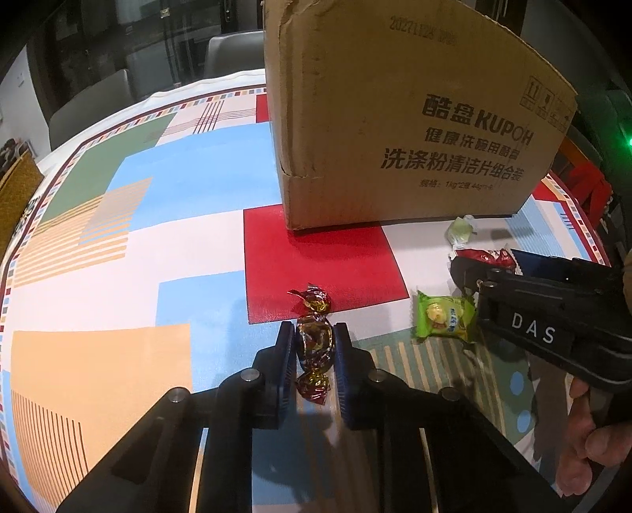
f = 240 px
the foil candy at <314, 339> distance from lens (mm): 113
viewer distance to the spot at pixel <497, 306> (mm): 76
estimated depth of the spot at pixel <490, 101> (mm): 81
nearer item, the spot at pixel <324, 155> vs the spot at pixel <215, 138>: spot at pixel <324, 155>
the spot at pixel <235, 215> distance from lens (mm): 168
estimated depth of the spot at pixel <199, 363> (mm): 115
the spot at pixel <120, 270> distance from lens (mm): 141
